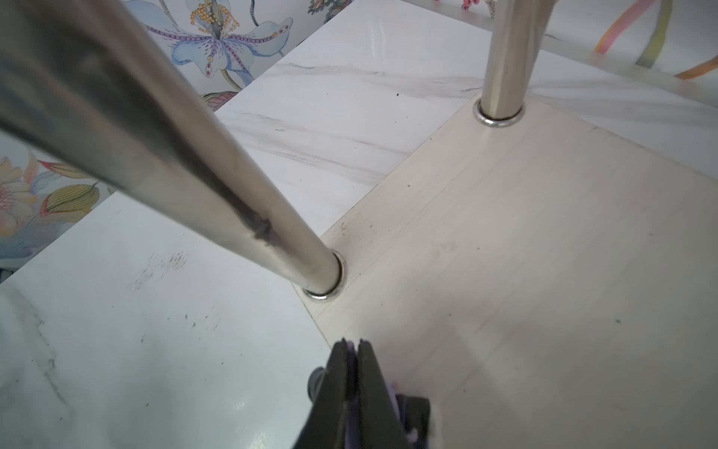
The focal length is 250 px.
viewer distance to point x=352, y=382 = 81mm
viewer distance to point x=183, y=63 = 373mm
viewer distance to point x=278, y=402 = 192mm
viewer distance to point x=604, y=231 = 127mm
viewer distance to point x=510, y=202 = 145mm
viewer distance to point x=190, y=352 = 227mm
